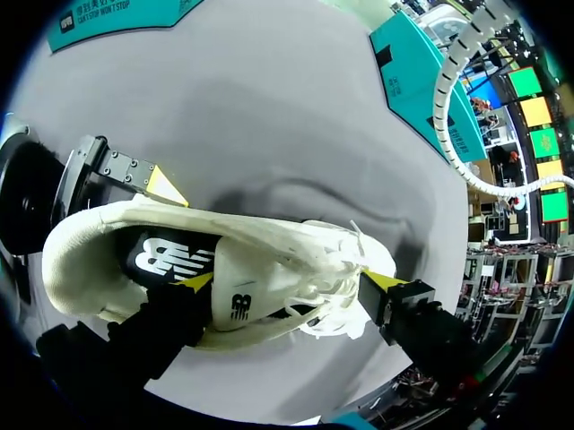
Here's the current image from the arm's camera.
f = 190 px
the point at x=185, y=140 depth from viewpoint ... 16 cm
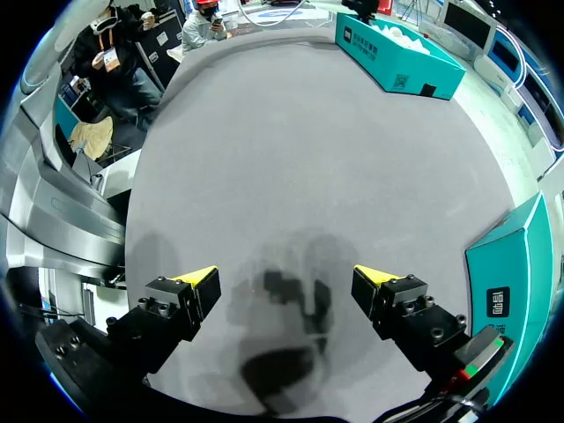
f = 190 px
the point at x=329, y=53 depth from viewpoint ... 45 cm
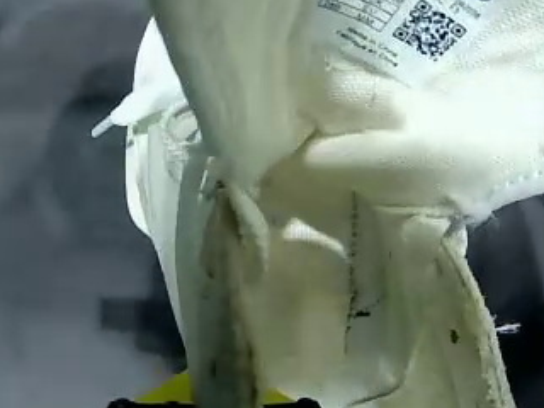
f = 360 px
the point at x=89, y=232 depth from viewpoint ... 17 cm
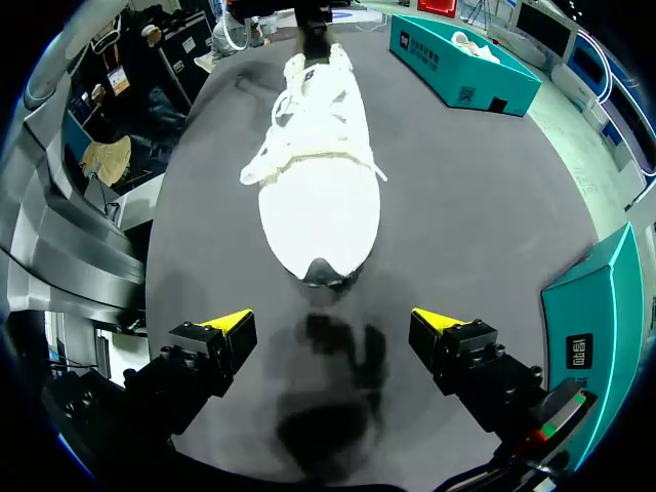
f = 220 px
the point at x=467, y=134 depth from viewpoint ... 33 cm
